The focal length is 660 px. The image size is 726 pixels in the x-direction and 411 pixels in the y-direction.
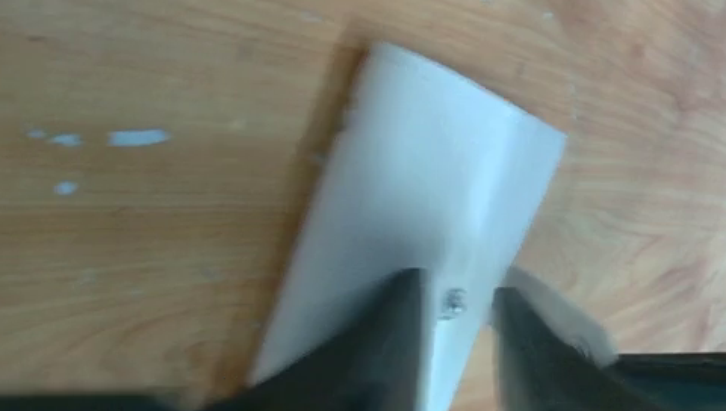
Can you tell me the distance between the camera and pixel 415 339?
14.5 centimetres

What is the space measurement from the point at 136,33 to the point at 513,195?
0.100m

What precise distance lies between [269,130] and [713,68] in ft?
0.765

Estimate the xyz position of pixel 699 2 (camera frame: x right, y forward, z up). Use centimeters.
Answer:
(13.2, 24.1, 8.0)

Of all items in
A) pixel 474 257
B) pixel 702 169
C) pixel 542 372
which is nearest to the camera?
pixel 542 372

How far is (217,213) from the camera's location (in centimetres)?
12.7

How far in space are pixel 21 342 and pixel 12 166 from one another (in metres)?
0.029

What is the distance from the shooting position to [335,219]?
0.463 feet

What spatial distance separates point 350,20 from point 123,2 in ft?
0.145

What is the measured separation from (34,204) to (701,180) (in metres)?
0.307

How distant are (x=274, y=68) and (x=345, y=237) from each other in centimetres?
3.9

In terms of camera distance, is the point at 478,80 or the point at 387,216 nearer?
the point at 387,216

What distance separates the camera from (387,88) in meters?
0.137

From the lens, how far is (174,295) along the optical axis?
12.7 centimetres

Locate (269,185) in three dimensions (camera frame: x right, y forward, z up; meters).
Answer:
(-0.018, 0.133, 0.004)

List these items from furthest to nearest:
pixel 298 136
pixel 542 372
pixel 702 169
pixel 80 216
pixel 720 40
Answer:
1. pixel 702 169
2. pixel 720 40
3. pixel 298 136
4. pixel 80 216
5. pixel 542 372

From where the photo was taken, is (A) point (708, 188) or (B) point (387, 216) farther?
(A) point (708, 188)

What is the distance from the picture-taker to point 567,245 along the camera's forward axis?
0.234 meters

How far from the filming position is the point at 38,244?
10.8 cm

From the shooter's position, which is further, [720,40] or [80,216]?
[720,40]

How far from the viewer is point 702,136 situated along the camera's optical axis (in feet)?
0.973

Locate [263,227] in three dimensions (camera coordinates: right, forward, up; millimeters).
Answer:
(-19, 136, -4)

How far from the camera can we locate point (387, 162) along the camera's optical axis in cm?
14.1
